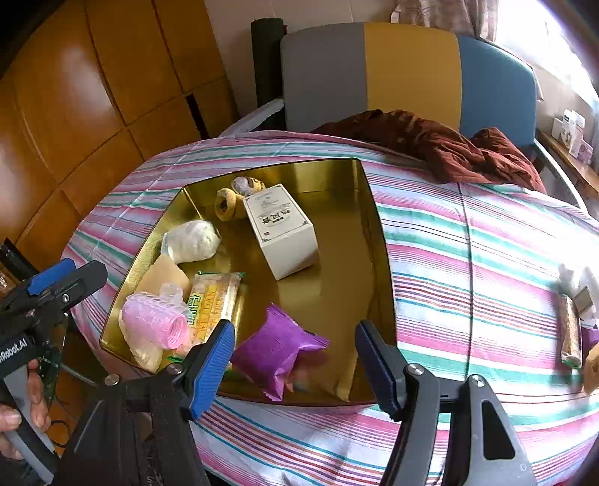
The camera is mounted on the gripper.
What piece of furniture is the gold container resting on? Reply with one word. Bed
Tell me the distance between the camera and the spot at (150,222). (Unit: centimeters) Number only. 38.6
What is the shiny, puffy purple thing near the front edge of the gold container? A purple packet
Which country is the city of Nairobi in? Nairobi is in Kenya.
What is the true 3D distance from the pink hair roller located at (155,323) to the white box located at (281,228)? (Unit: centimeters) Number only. 14.1
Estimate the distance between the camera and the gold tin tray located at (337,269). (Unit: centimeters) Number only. 23.6
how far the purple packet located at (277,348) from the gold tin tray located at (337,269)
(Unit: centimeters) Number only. 11.3
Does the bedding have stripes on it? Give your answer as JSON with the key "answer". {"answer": "yes"}
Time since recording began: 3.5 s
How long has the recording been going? The recording has been going for 3.5 s.
